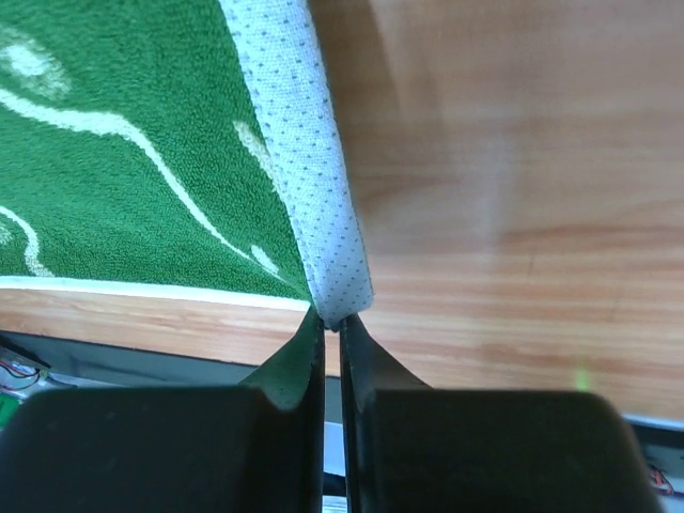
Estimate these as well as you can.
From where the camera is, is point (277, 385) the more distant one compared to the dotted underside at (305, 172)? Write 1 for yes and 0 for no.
0

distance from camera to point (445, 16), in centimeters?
8.1

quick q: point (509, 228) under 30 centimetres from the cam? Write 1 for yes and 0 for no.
1

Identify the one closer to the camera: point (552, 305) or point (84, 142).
point (84, 142)

